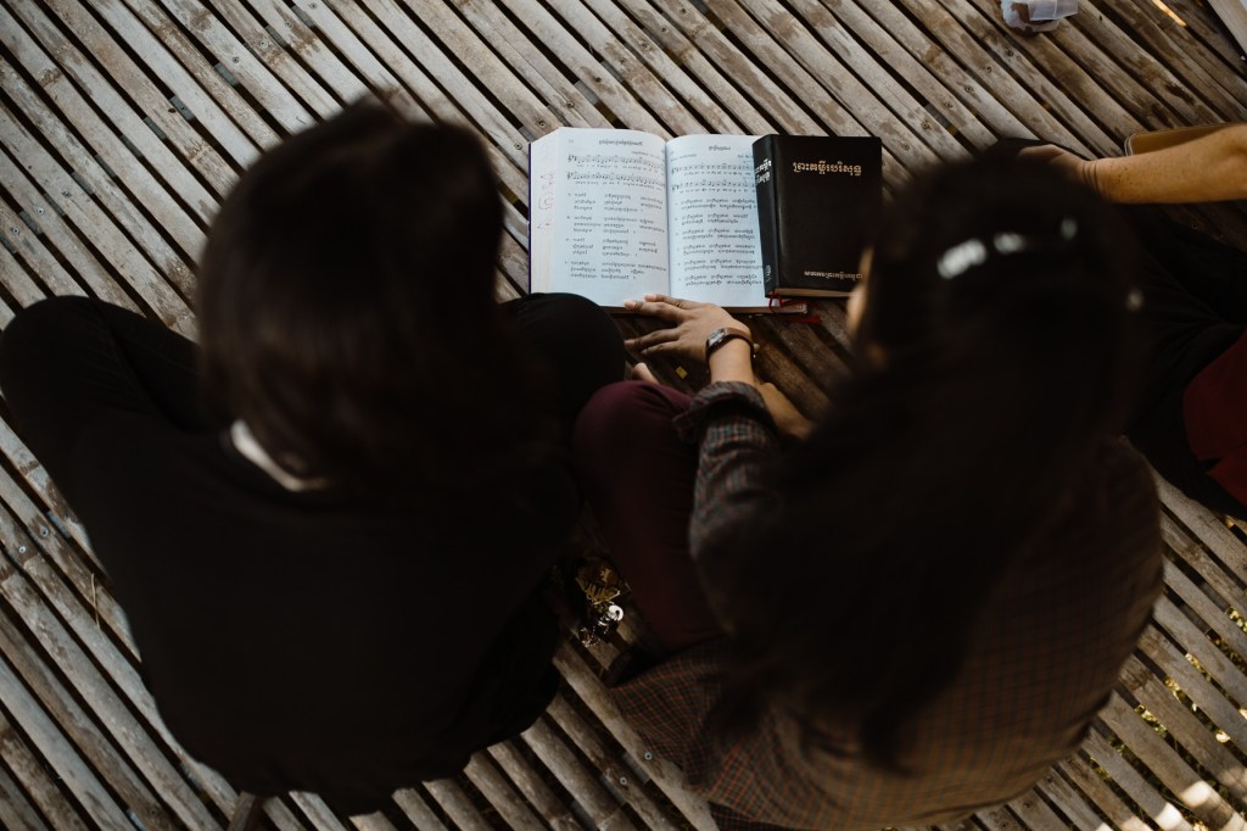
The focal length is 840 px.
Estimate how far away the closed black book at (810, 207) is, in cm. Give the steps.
Edge pixels: (817, 136), (817, 298)
Actual size ≈ 26.2 cm
Size in pixels = 298 − 136 = 162 px
Distance = focal length × actual size / size in pixels = 840 × 26.2 / 162 = 135.9 cm
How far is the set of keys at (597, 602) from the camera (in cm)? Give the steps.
Edge pixels: (590, 558), (596, 644)
Actual size ≈ 13.2 cm
Size in pixels = √((596 − 590)² + (644 − 558)²) = 86 px
Distance = focal length × actual size / size in pixels = 840 × 13.2 / 86 = 128.9 cm
